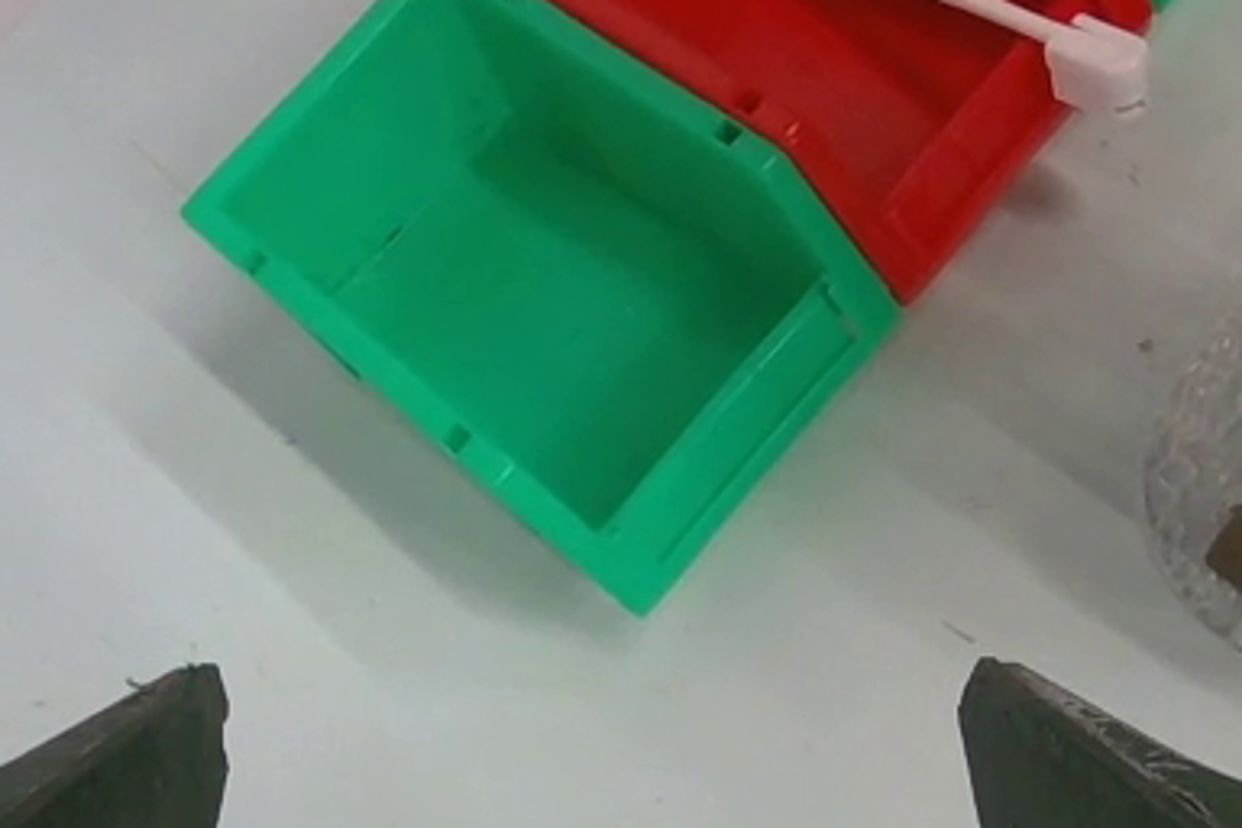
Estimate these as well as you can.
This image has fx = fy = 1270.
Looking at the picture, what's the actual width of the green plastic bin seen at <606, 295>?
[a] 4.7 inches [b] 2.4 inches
[a]
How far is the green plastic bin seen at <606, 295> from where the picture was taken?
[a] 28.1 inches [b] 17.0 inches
[b]
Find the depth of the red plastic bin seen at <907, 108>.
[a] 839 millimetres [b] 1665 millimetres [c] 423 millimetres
[c]
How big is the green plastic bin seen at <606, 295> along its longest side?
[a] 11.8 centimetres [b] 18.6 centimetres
[b]
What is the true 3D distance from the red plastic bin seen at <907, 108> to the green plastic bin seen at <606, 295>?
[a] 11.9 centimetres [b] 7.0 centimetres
[a]
